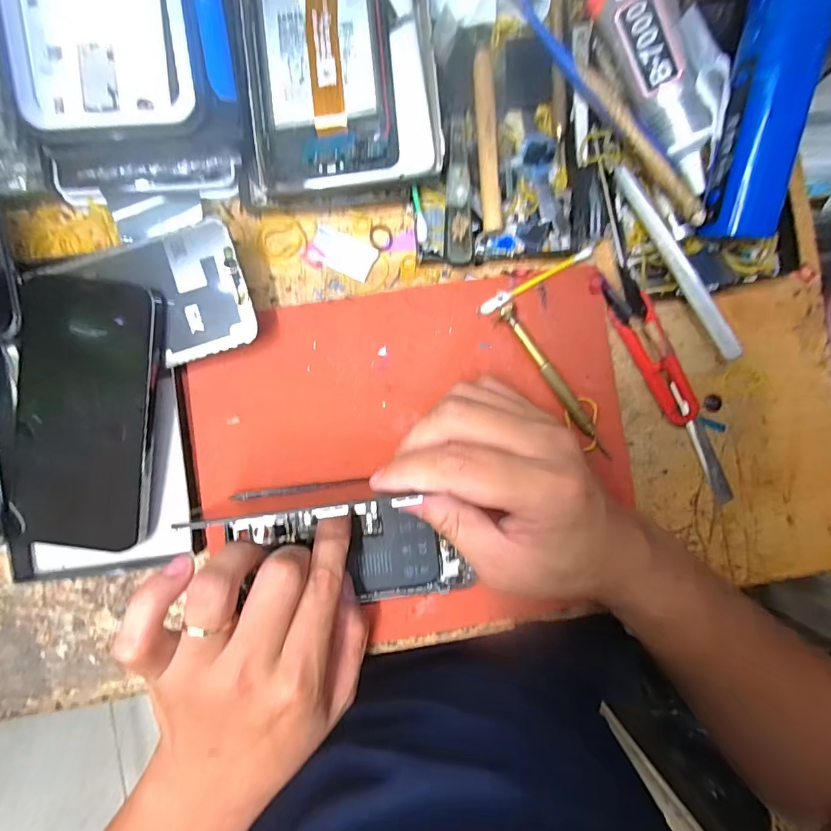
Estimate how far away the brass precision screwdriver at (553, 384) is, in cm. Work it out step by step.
Opposite edges: (504, 306), (608, 457)
Actual size parallel to the image plane ≈ 11.0 cm
Size in pixels = √((608 - 504)² + (457 - 306)²) = 183 px
Focal length ≈ 460 px
Distance = focal length × actual size / size in pixels = 460 × 11.0 / 183 = 27.7 cm
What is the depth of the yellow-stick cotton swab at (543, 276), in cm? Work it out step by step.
Opposite edges: (479, 313), (594, 247)
Actual size parallel to the image plane ≈ 7.9 cm
Size in pixels = √((594 - 479)² + (313 - 247)²) = 133 px
Distance = focal length × actual size / size in pixels = 460 × 7.9 / 133 = 27.3 cm
